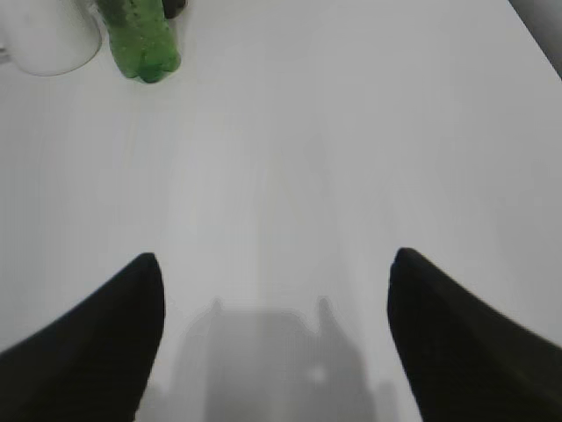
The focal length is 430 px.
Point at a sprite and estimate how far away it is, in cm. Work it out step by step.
Position in the image: (139, 40)
Endpoints: (110, 46), (169, 27)
Apparent size = √((169 - 110)² + (46 - 27)²) = 62 px
Physical size ≈ 5.4 cm
Distance = focal length × physical size / apparent size = 430 × 5.4 / 62 = 37.5 cm
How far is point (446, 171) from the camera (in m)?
0.334
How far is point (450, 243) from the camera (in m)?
0.299
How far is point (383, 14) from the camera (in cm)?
45.6
